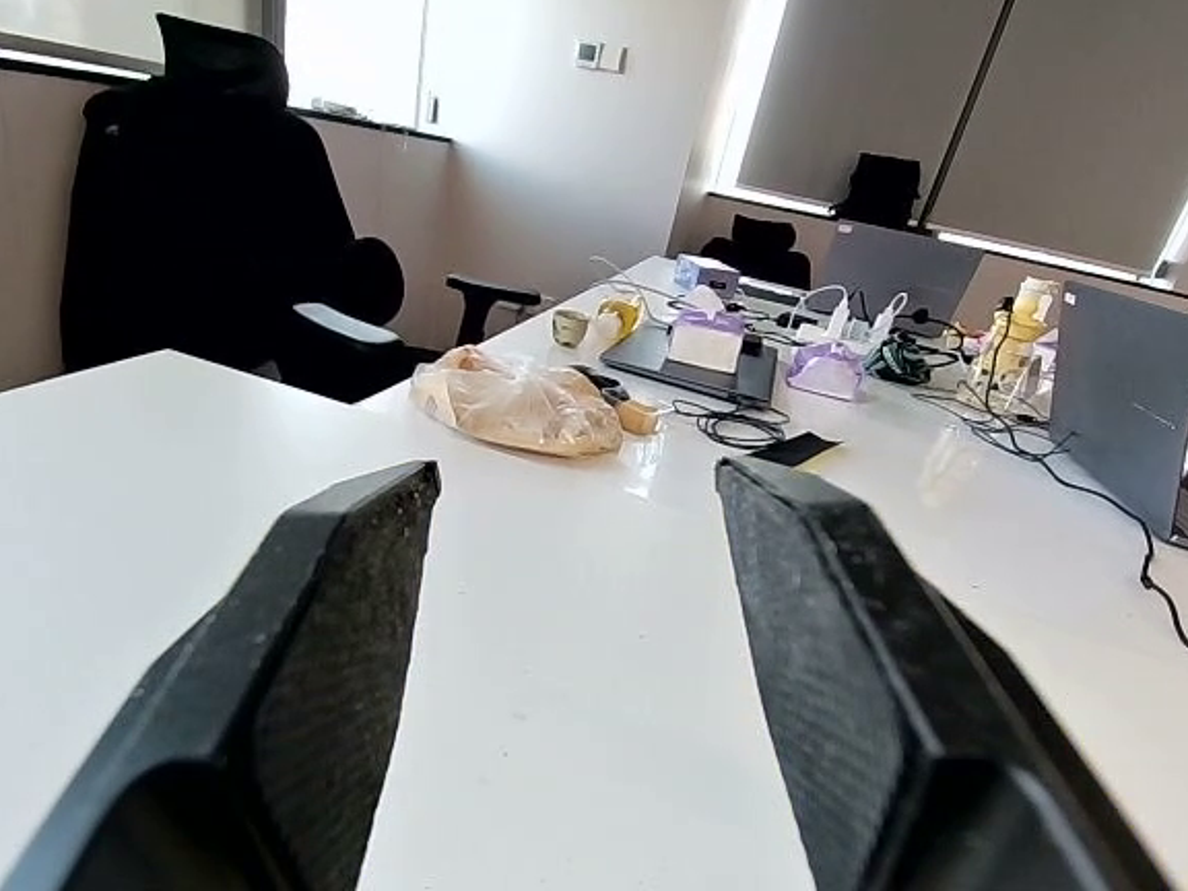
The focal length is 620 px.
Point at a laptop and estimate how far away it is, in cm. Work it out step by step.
Pixel: (1125, 415)
Edge pixels: (1125, 295), (1125, 506)
Size in the image = 506 - 295 = 211 px
Real size ≈ 24.7 cm
Distance from the camera = focal length * real size / size in the image = 620 * 24.7 / 211 = 72.6 cm
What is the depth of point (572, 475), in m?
0.541
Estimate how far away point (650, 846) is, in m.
0.260
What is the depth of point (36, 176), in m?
1.026
